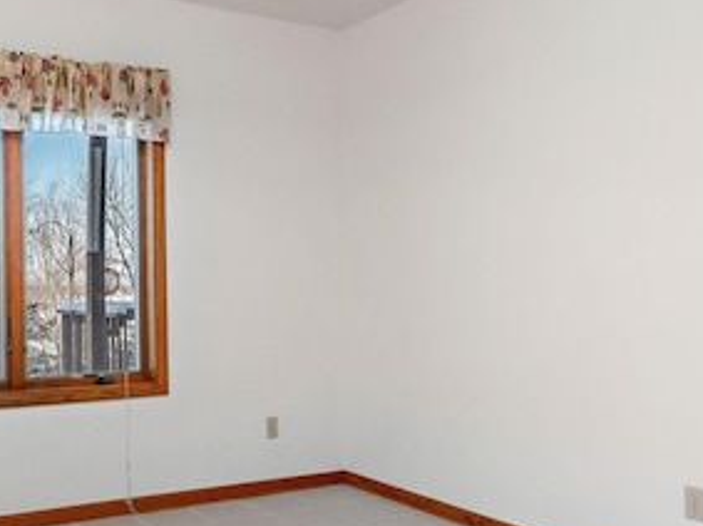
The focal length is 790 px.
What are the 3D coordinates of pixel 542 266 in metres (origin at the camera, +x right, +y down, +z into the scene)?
(0.78, 0.02, 3.64)

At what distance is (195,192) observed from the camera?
4.07 metres

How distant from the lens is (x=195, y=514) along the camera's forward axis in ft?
12.5

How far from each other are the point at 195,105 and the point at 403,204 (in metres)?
1.20

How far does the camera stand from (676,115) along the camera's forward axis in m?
3.20

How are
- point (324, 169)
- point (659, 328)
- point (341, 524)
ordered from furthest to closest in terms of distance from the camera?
point (324, 169)
point (341, 524)
point (659, 328)

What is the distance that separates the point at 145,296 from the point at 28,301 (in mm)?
605

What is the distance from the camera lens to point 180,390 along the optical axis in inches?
156

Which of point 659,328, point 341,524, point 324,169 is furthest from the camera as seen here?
point 324,169

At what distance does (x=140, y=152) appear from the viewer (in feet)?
13.0

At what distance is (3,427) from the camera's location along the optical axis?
336 centimetres

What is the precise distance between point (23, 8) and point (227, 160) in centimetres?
127

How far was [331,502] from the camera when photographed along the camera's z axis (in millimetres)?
4172

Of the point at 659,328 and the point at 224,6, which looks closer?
the point at 659,328

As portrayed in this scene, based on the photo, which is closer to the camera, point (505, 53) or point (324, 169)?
point (505, 53)

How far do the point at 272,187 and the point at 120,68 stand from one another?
1077 mm

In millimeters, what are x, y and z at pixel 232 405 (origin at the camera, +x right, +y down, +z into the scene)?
(-640, 761, 4164)

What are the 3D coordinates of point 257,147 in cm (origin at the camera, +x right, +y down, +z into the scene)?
(-53, -63, 434)

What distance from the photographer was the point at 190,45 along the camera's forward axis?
4084 mm

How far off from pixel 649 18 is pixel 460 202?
3.63 ft

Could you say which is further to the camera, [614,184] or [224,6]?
[224,6]

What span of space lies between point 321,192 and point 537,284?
4.72 ft

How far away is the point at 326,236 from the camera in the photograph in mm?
4620
